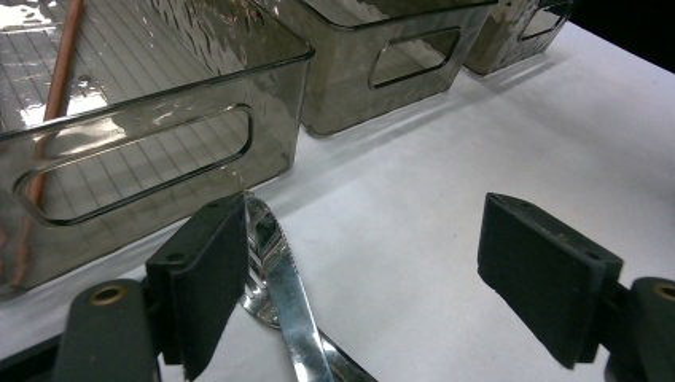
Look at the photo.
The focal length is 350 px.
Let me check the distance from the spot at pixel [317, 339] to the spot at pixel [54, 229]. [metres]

approximately 0.107 m

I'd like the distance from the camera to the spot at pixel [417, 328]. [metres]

approximately 0.159 m

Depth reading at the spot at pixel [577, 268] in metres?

approximately 0.066 m

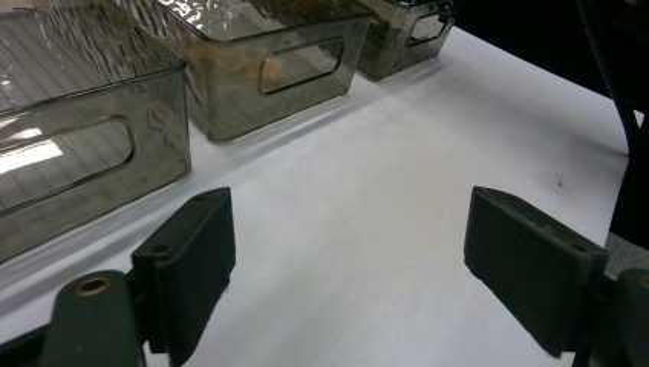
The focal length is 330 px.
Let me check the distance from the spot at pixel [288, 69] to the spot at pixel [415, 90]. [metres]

approximately 0.136 m

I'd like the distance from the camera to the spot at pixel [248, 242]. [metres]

approximately 0.187 m

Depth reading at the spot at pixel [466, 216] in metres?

approximately 0.240 m

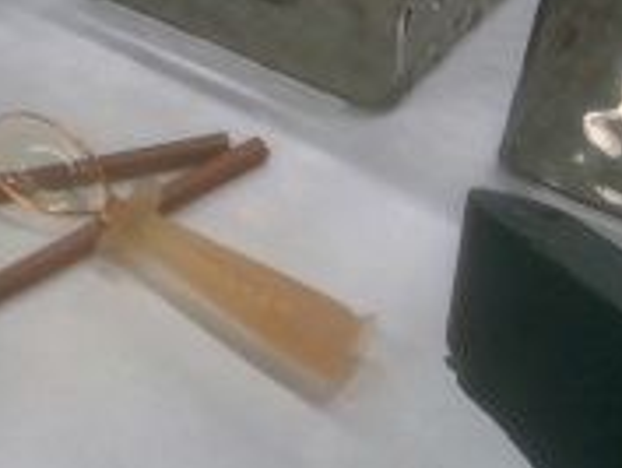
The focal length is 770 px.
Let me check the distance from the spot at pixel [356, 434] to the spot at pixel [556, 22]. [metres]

approximately 0.113 m

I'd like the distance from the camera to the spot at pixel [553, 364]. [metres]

approximately 0.092 m

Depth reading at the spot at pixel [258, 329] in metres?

approximately 0.206 m

